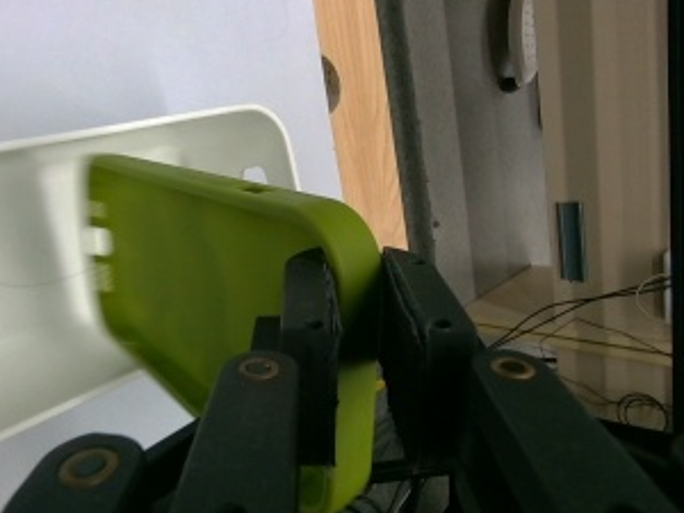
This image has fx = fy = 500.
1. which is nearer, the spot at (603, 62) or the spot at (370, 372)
The spot at (370, 372)
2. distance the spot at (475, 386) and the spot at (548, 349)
1.51 m
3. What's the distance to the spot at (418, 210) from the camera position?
1.50 m
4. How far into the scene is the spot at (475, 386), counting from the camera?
0.07 m
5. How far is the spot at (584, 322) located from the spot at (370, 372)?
1.43 m
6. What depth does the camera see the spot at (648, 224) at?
1.22 m
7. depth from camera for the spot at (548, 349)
1.45 m
